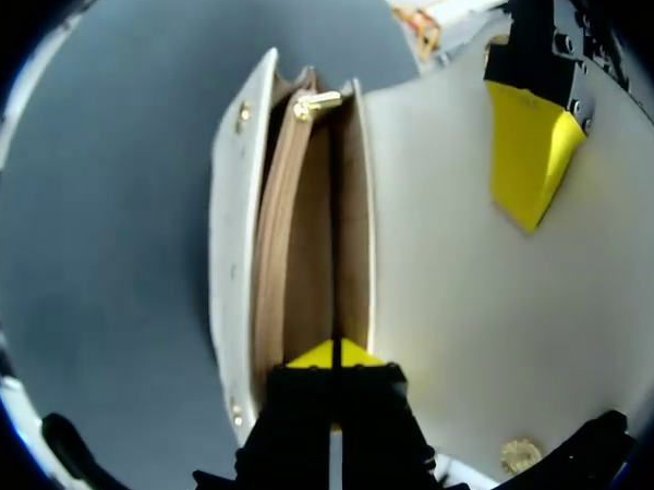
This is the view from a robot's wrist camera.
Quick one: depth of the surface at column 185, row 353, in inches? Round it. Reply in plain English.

The range from the camera to the surface at column 185, row 353 is 6 inches.

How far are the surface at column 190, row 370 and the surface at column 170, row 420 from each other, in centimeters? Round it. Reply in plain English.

Taking depth into account, the surface at column 190, row 370 and the surface at column 170, row 420 are 6 centimeters apart.

